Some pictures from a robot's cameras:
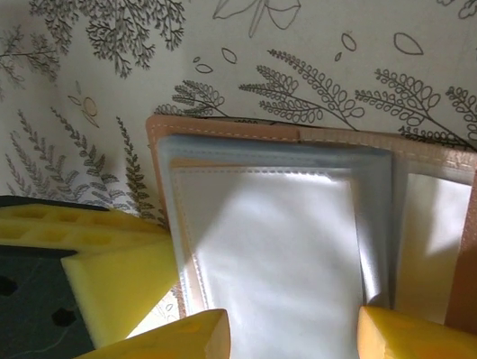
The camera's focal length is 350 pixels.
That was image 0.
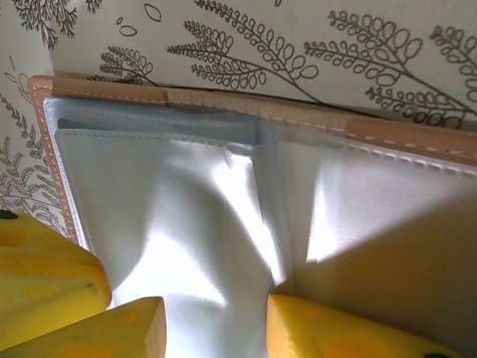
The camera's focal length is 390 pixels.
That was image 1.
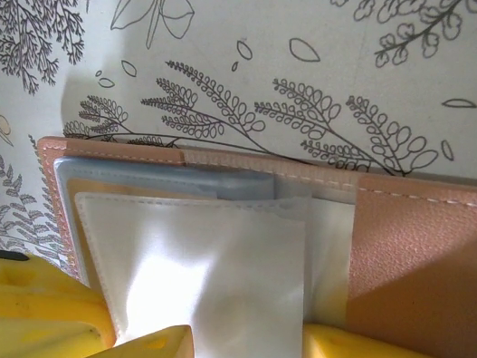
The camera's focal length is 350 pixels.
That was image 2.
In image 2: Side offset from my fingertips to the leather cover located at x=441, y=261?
About 0.04m right, I think.
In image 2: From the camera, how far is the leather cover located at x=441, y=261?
About 0.07m from the camera.
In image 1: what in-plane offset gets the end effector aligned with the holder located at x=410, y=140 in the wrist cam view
0.03m right and 0.05m up, roughly.
